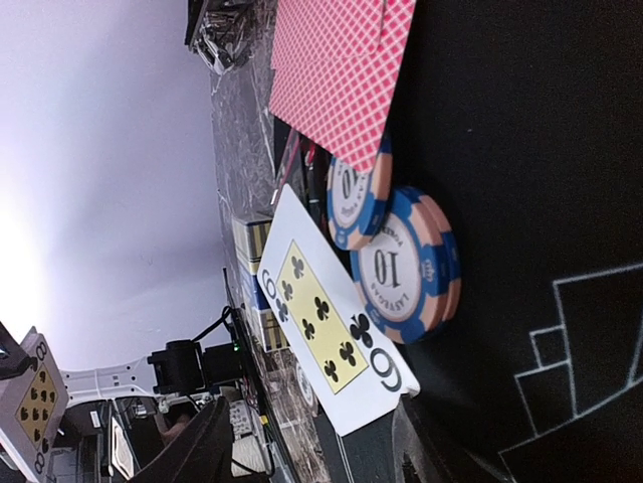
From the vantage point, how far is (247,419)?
0.76 m

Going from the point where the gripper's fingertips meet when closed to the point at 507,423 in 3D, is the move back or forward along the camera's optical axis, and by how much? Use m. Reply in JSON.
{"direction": "back", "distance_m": 0.036}

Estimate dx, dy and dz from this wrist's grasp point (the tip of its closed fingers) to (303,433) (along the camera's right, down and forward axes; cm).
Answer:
(-0.7, 10.5, 16.1)

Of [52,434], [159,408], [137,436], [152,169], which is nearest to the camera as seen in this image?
[52,434]

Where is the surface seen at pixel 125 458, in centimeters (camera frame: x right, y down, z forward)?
(-257.0, 295.9, 360.2)

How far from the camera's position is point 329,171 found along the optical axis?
112mm

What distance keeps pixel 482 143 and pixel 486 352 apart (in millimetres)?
42

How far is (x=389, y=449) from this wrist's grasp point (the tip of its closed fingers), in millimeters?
40

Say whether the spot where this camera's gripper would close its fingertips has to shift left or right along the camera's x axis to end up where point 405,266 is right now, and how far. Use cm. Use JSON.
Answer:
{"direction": "right", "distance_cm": 2.1}

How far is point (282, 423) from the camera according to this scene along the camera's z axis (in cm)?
34.9

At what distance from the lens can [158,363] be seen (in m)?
0.46

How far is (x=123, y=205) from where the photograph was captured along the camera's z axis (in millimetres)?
558

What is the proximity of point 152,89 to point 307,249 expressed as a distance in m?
0.51

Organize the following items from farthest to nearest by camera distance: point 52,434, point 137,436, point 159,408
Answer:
point 159,408
point 137,436
point 52,434

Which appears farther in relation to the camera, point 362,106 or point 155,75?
point 155,75

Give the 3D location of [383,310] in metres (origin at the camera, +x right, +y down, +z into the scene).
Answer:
(0.019, 0.018, 0.088)

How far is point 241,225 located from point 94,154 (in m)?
0.45

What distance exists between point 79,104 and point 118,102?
0.07m

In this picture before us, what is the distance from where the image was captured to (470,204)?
62 mm

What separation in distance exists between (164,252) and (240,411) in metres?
0.43

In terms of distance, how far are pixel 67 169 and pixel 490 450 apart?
2.147 feet

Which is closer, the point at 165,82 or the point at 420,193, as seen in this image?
the point at 420,193

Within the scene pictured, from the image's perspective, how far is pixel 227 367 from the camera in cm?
51.0

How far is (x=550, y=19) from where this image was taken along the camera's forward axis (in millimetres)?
36

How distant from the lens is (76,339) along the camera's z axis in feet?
2.06

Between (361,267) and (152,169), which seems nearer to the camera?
(361,267)

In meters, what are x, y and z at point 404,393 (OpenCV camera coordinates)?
(0.027, 0.044, 0.091)
